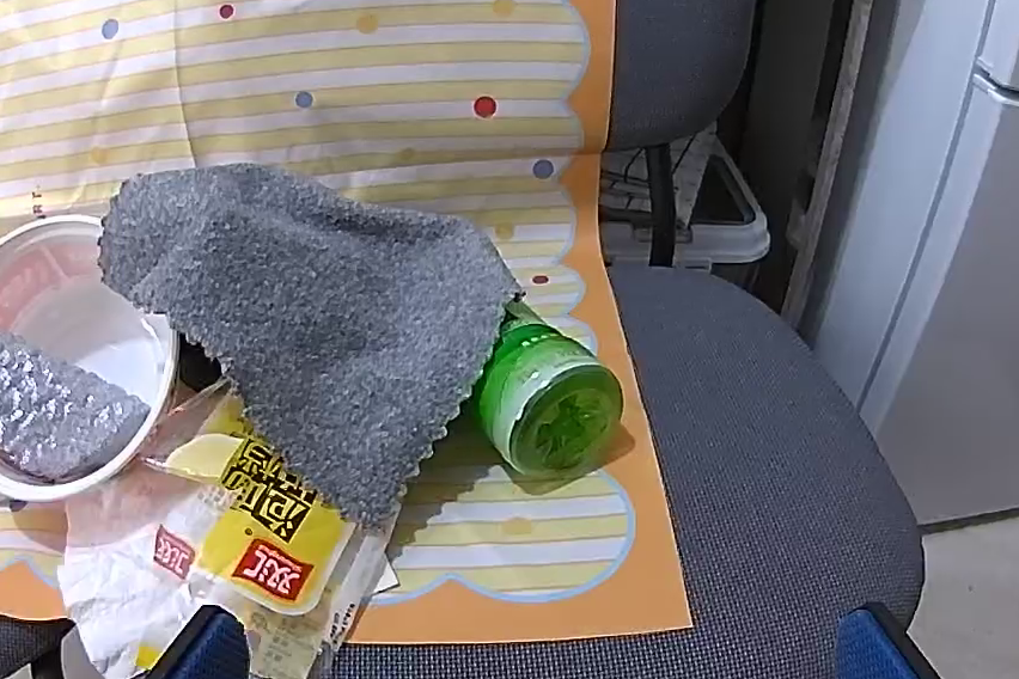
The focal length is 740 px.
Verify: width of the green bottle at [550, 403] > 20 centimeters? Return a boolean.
false
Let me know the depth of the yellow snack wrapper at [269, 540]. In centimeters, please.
29.4 centimeters
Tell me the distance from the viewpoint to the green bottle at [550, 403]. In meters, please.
0.343 meters
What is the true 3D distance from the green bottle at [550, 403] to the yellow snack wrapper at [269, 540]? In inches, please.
5.6 inches
